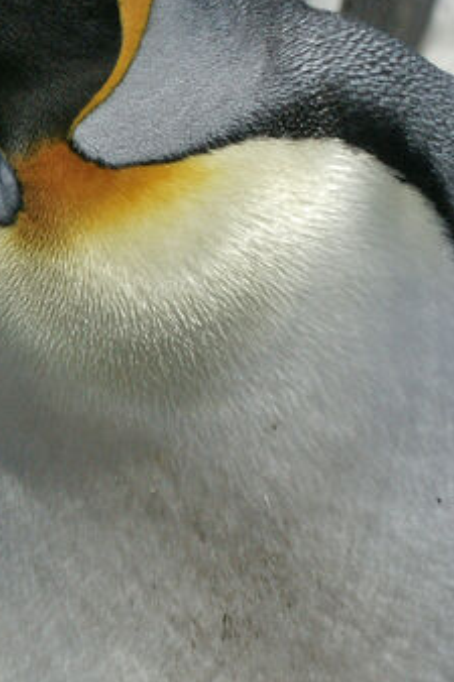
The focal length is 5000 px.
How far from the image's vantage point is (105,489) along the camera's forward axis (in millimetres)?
5087

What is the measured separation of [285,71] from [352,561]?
50 centimetres

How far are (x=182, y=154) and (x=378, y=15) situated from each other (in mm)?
5857

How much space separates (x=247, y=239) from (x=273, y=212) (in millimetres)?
42

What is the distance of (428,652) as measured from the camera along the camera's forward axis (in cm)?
517

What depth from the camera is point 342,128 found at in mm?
5017

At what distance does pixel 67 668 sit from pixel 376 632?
339mm

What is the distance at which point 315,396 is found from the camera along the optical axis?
4998 millimetres

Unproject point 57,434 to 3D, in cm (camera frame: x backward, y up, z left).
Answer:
(-508, -10, 17)

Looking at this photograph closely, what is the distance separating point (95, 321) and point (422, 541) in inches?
17.5

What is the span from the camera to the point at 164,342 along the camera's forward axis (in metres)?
4.94

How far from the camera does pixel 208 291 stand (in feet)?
16.2

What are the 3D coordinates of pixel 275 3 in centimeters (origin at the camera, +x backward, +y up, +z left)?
(-526, 36, -5)

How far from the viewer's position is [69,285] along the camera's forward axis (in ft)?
16.2

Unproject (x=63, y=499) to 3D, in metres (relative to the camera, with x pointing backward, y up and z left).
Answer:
(-5.14, -0.16, 0.17)

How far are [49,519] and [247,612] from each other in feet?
0.75

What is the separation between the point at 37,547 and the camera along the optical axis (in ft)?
17.1

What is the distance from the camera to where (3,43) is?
484 cm
